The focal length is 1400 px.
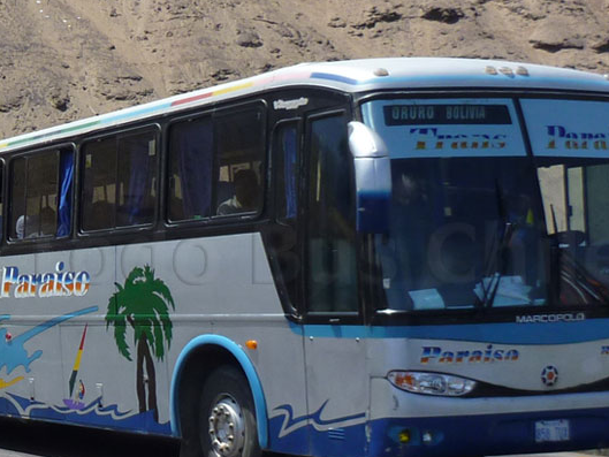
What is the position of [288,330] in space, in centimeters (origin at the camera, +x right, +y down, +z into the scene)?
(-12, 76, 1037)

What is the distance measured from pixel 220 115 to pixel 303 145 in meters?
1.33

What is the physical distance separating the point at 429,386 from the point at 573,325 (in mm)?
1172

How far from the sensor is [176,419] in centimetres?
1175

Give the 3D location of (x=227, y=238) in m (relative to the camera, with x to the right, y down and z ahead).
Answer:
(-0.61, 0.08, 11.13)

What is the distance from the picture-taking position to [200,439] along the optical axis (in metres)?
11.6

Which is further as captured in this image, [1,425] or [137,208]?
[1,425]

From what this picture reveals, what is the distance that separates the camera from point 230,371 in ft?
36.8

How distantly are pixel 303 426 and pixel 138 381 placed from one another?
2655mm

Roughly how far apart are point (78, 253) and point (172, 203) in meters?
1.86

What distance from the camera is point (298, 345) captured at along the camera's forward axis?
1025cm

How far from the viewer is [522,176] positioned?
9824mm

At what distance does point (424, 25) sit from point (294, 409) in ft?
213

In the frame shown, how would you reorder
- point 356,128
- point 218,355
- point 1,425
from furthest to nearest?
1. point 1,425
2. point 218,355
3. point 356,128

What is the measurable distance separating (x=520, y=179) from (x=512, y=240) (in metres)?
0.45

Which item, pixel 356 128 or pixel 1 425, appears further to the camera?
pixel 1 425

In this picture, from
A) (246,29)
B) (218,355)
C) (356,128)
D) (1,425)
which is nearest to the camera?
(356,128)

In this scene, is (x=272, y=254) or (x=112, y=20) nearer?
(x=272, y=254)

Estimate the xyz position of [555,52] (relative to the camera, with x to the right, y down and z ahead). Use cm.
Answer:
(1305, -916, 7320)

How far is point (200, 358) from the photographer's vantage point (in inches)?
458

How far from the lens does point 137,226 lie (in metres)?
12.4

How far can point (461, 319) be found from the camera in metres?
9.46

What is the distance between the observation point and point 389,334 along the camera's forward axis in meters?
9.38
